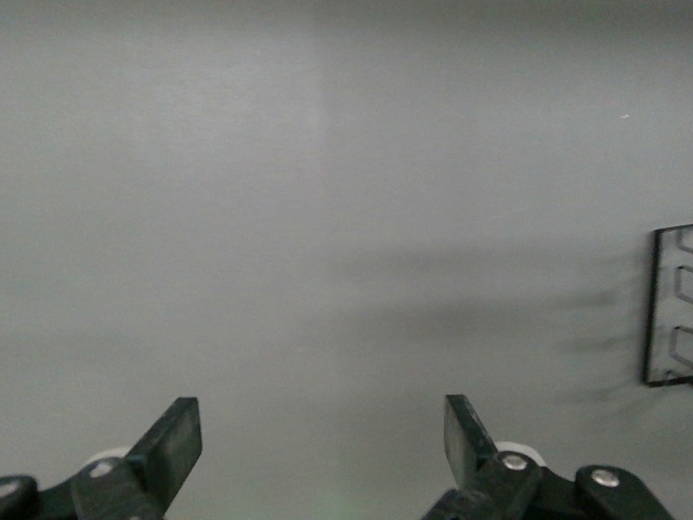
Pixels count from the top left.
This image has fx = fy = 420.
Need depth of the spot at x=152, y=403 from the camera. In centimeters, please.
Depth: 57.2 cm.

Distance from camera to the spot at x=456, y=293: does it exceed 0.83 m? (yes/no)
no

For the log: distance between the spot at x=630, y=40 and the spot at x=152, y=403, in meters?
Close to 0.756 m.

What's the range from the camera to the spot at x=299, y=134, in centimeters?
I'd say 49.6 cm.

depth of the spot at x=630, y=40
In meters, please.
Close to 0.487 m.

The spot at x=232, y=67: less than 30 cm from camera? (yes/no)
no

